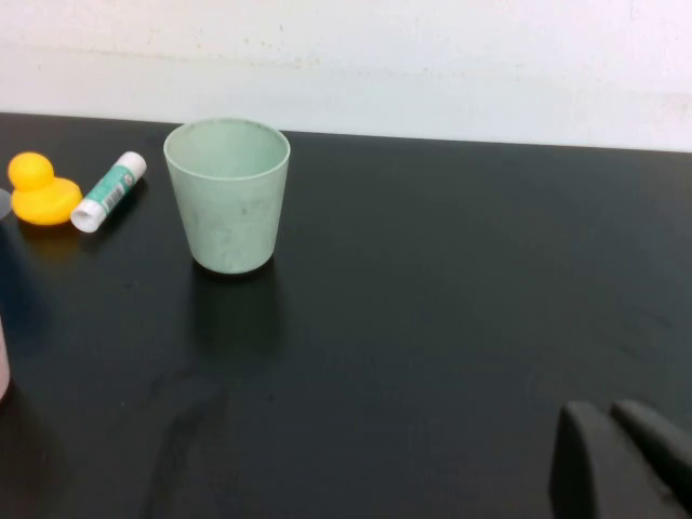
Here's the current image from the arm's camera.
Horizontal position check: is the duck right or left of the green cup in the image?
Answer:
left
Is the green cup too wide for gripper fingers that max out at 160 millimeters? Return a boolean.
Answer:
false
